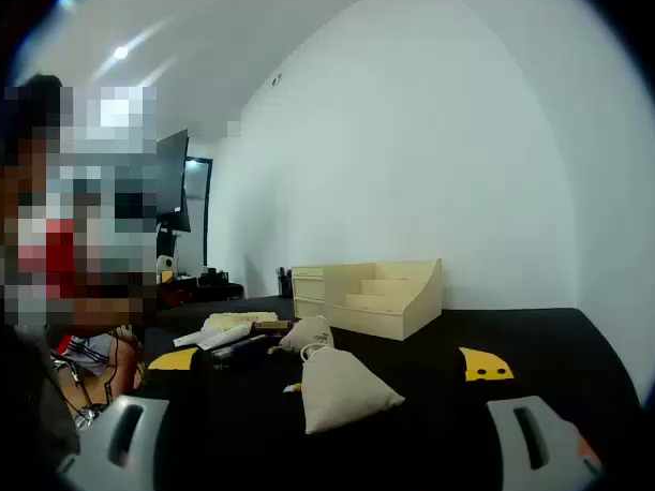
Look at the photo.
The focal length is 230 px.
greater camera distance (the spot at (441, 75), the white tubes near (218, 337)): the spot at (441, 75)
the table near (505, 325) camera depth: 0.347 m
viewer distance to the spot at (196, 343): 0.374 m
viewer distance to the spot at (425, 197): 0.633 m
